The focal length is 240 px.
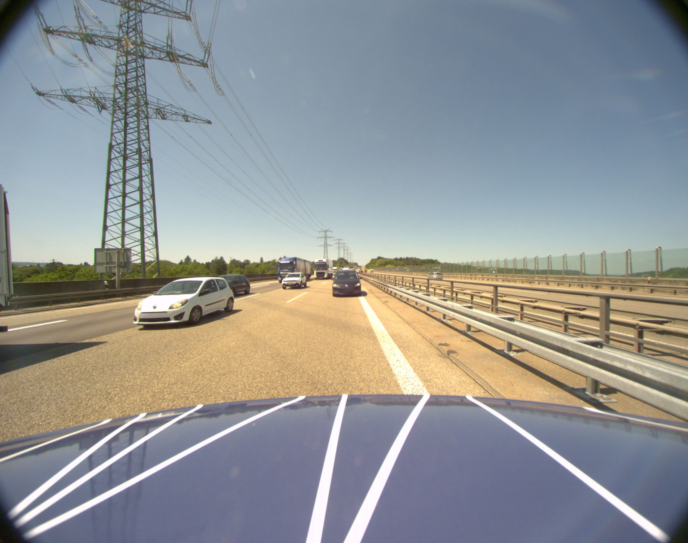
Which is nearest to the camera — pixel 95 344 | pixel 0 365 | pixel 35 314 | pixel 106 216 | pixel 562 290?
pixel 0 365

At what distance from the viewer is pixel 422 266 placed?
261 feet

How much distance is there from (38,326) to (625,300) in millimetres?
28649

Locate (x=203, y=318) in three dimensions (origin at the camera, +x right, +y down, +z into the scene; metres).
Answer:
(-4.71, 1.47, 8.04)

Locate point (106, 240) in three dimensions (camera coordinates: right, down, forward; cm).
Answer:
(-4249, -605, 4302)

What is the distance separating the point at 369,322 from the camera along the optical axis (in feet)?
25.1

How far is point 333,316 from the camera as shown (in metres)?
8.84

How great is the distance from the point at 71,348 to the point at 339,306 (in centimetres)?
832

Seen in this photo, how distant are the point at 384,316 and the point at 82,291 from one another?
62.2 ft

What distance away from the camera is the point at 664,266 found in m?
18.6

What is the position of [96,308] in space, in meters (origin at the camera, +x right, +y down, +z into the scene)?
(-14.01, 1.91, 13.61)

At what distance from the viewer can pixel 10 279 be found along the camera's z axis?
5.32 meters

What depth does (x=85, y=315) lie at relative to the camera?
11.0 metres

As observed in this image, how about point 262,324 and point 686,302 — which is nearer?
point 262,324

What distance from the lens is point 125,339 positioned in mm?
6605

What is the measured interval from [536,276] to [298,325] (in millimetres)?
34661

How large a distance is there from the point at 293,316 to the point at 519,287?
25873mm

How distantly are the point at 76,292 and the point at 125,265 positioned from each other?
3209 mm

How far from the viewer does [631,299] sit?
49.9 ft

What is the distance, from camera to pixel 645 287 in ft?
60.7

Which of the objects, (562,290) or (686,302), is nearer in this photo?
(686,302)

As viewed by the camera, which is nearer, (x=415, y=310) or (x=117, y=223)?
(x=415, y=310)

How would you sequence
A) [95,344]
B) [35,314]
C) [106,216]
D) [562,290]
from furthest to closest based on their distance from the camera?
[106,216] → [562,290] → [35,314] → [95,344]
